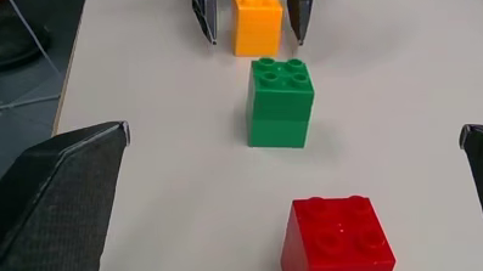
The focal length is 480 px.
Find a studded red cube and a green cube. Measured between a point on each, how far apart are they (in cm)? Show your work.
Studded red cube: at (336, 259), depth ≈ 16.1 cm
Green cube: at (281, 92), depth ≈ 24.4 cm
Gap across the image ≈ 6.0 cm
Depth gap = 24.4 - 16.1 = 8.3 cm
Total distance = √(gap across the image² + depth gap²) = √(6.0² + 8.3²) = 10.2 cm
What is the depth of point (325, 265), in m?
0.159
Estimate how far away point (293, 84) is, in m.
0.246
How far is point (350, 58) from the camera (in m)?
0.357
